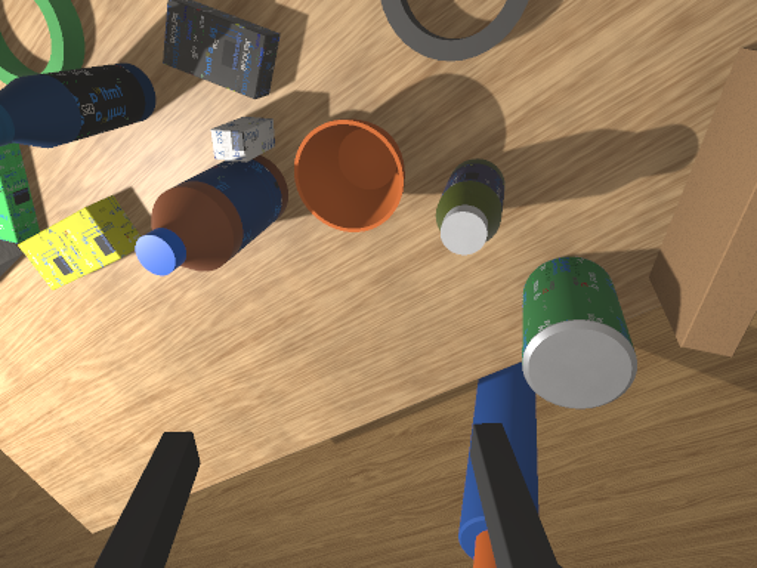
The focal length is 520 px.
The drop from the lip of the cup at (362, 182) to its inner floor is 5.6 cm.
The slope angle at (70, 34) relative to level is 89 degrees.
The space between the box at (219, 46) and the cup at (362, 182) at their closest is 5.9 cm.
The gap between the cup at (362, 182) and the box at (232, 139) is 4.2 cm.
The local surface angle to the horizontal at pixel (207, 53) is 0 degrees.
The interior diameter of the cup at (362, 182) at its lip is 7.9 cm.
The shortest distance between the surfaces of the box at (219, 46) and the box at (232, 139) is 1.9 cm.
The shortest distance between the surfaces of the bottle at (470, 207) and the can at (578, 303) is 6.3 cm.
